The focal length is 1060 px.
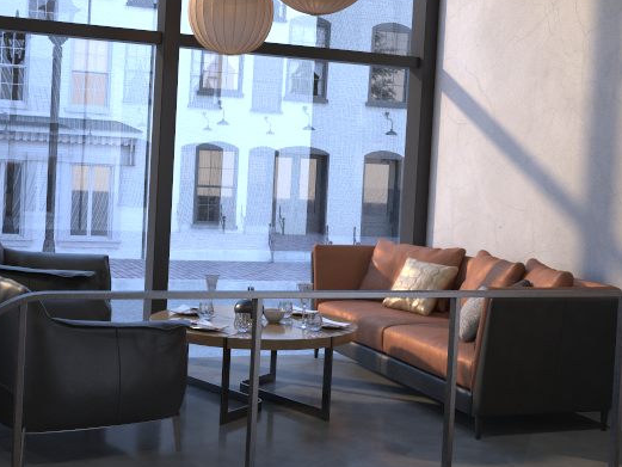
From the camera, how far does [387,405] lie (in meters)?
5.72

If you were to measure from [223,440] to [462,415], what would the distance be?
4.55 feet

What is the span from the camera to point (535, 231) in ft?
20.1

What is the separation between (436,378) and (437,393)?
8 centimetres

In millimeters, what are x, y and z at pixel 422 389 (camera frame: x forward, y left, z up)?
(5555, -581, -816)

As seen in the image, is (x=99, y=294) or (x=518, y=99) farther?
(x=518, y=99)

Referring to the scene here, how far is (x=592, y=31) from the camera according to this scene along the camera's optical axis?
18.6 feet

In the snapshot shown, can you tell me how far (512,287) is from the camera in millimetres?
5054

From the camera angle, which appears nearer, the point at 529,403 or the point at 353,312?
the point at 529,403

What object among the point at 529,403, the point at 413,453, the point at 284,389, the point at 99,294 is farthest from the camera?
the point at 284,389

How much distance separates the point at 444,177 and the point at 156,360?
3.17 m

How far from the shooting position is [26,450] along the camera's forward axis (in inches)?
180

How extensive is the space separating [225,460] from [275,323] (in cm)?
116

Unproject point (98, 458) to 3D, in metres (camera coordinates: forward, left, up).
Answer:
(4.51, 0.89, -0.94)

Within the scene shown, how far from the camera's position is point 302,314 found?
18.0 ft

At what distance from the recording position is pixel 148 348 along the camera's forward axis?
449 cm

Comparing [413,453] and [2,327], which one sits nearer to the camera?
[2,327]

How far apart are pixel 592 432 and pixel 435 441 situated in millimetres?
886

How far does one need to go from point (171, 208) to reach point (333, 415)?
1881 mm

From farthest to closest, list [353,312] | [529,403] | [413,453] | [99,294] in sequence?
[353,312] > [529,403] > [413,453] > [99,294]

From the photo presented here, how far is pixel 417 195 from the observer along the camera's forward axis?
729cm

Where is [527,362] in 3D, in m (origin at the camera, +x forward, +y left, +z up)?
(5.10, -1.04, -0.62)

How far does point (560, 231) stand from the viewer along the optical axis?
233 inches
